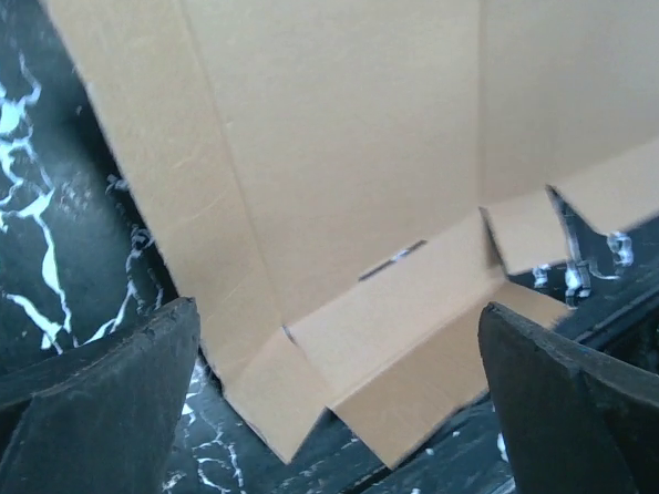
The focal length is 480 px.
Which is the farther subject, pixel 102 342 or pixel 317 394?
pixel 317 394

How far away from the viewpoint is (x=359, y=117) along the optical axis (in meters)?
0.294

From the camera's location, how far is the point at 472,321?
36.3 cm

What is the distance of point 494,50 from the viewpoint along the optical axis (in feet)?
1.067

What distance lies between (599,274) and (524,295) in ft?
0.380

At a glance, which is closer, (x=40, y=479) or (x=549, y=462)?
(x=40, y=479)

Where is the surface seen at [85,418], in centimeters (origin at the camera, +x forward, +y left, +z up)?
(8.7, 4.4, -3.1)

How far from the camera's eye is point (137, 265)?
0.268 metres

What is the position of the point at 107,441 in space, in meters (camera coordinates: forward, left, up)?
(0.095, 0.044, -0.039)

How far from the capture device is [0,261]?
0.240 metres

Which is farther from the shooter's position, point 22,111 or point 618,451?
point 22,111

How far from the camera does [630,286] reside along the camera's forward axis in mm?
461

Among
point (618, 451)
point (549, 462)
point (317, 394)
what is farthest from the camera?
point (317, 394)

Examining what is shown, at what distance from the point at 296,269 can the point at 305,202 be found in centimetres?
4.3

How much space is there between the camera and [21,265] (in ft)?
0.801

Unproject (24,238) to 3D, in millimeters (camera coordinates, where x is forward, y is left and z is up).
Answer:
(245, 154, 4)

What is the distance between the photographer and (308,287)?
12.29 inches

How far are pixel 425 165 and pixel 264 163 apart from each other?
12.2 cm

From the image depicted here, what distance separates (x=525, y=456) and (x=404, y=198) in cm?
23.8

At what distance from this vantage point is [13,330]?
0.792 ft

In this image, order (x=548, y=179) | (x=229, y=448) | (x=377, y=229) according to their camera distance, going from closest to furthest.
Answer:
(x=229, y=448)
(x=377, y=229)
(x=548, y=179)

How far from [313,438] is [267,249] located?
5.01 inches

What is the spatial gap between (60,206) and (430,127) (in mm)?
229
